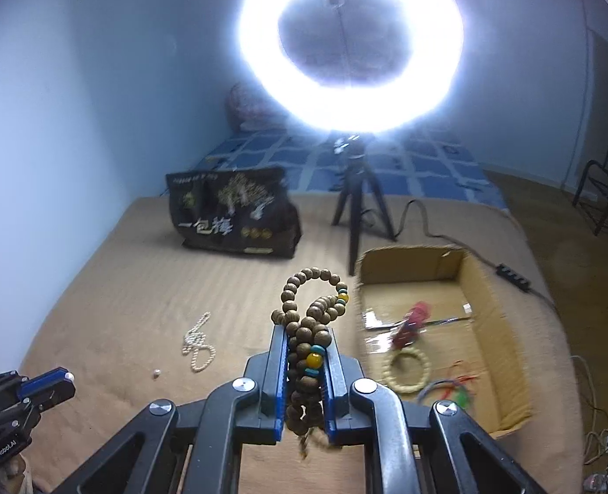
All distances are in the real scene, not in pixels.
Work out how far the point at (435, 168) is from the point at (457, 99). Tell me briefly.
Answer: ~37.6 in
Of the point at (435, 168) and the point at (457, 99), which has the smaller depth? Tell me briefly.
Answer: I'd say the point at (435, 168).
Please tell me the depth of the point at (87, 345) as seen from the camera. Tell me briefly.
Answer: That's 12.9 in.
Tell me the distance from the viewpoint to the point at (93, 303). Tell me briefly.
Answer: It's about 15.7 in away.
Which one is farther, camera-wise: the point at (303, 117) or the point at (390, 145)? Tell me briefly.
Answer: My answer is the point at (390, 145).
